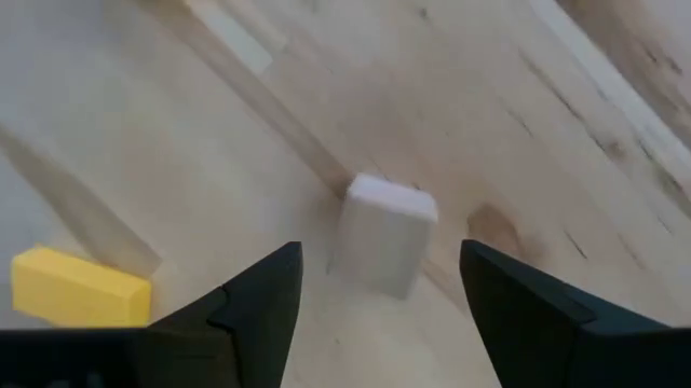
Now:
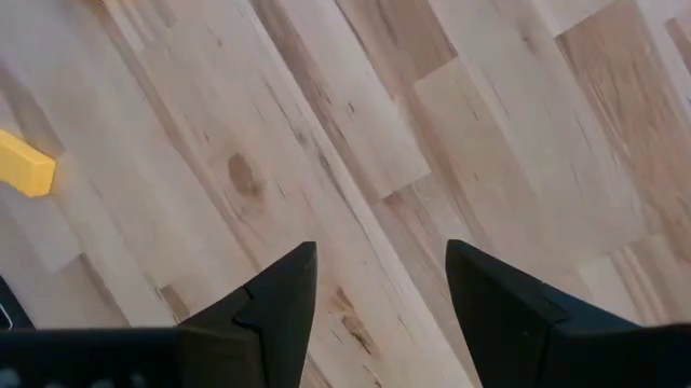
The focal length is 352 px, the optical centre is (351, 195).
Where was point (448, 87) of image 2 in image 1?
out of view
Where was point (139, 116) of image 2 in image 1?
[283, 180]
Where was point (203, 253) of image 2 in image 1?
[435, 371]
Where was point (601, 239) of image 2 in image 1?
out of view
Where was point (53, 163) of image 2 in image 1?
[147, 284]
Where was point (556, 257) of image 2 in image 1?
out of view
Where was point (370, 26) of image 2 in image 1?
out of view
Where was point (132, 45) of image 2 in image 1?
[246, 61]
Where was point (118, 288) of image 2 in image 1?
out of view
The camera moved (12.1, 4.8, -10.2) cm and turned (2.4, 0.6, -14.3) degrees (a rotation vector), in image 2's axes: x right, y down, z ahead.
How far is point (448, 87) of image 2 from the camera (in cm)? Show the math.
Match in image 1: out of view, so can't triangulate
Estimated depth ≈ 19.8 cm
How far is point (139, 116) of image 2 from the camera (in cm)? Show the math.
Match in image 1: (283, 180)
Lens distortion: small
Without the rotation = (283, 180) rotated by (-2.4, -0.6, 14.3) degrees = (283, 178)
Shift in x = 283 - 139 = 144 px
Pixels from centre = 283 - 351 = -68 px
Depth = (focal length * move right - pixels from centre * move ahead) / shift = (352 * 12.1 - (-68) * (-10.2)) / 144 = (4259.2 - 693.6) / 144 = 3565.6 / 144 = 24.8 cm
